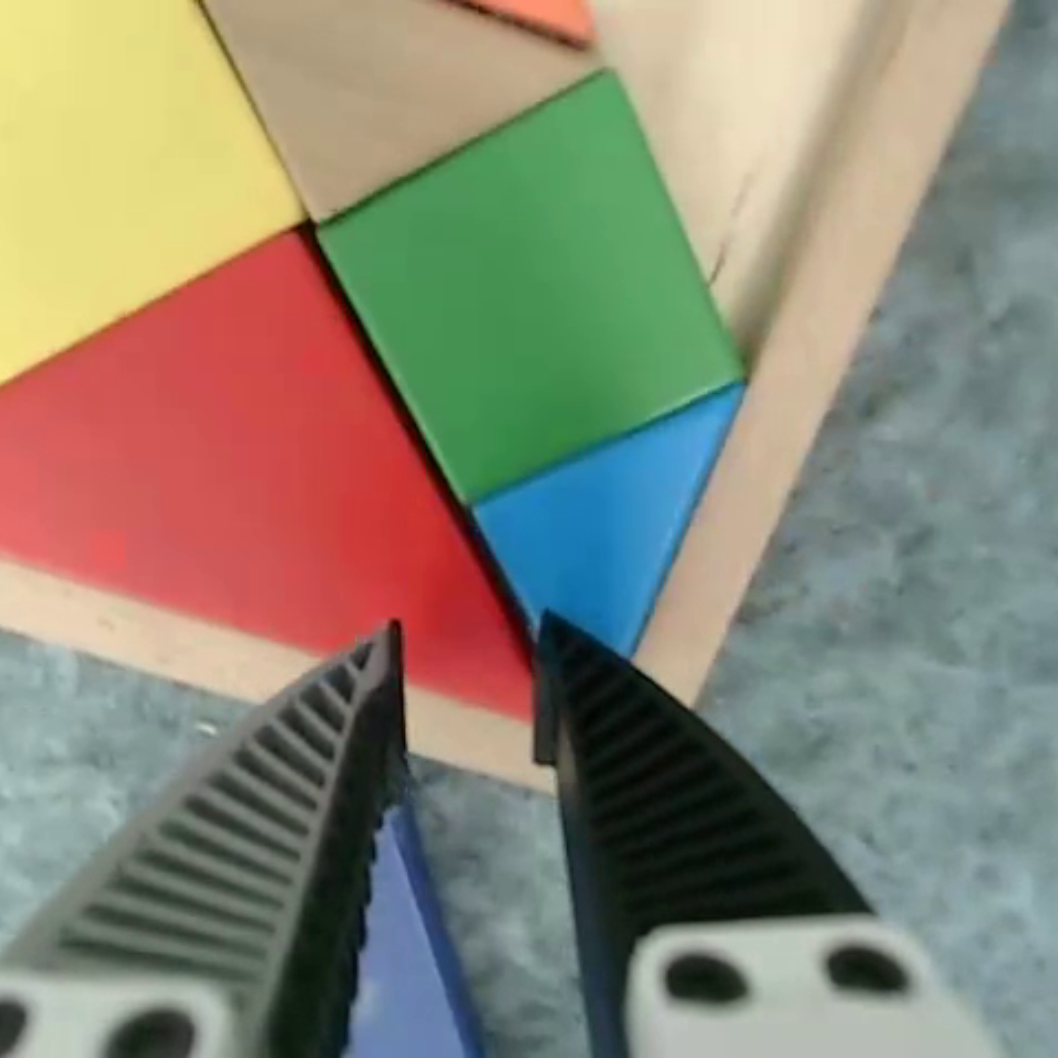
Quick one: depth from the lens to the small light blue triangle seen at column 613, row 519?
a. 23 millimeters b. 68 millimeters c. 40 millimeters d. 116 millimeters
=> d.
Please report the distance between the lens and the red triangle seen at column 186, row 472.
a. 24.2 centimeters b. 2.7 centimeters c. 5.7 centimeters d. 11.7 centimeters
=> d.
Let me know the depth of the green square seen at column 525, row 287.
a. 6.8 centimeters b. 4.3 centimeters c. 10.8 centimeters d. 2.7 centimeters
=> c.
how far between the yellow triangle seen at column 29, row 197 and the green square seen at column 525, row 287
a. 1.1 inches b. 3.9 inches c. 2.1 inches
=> c.
